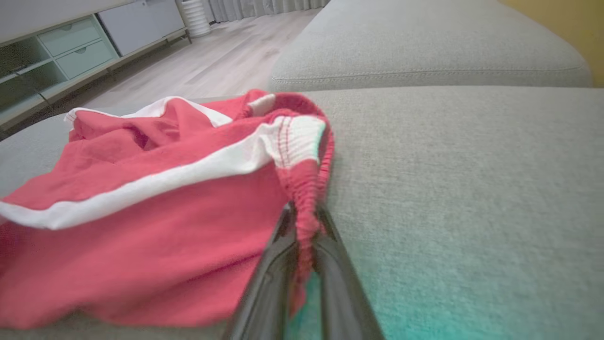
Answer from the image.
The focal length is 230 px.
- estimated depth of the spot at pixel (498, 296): 8.6 centimeters
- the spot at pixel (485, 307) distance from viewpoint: 8.4 centimeters
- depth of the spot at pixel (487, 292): 8.8 centimeters
